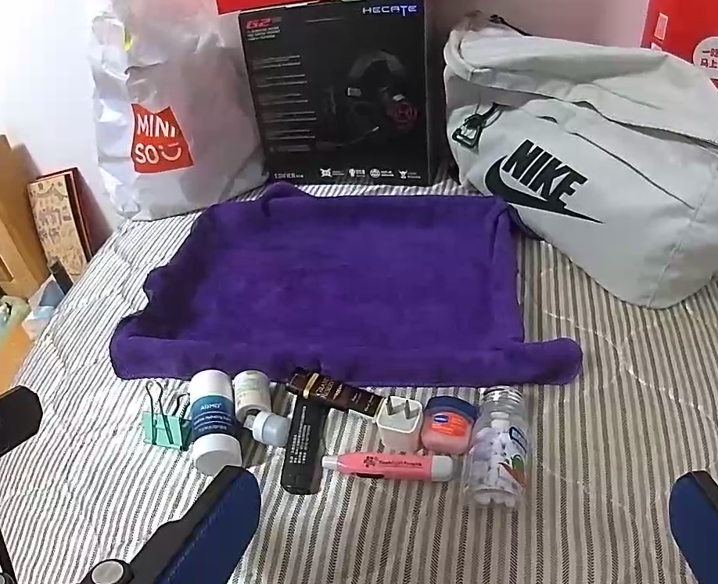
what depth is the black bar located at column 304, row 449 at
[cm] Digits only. 32.3
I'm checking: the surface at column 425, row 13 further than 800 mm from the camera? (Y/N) N
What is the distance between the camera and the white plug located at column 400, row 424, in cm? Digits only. 30.8
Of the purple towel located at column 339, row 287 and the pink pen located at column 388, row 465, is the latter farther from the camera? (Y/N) N
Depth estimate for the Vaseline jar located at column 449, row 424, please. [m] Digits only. 0.311
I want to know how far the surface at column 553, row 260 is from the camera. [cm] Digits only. 44.2
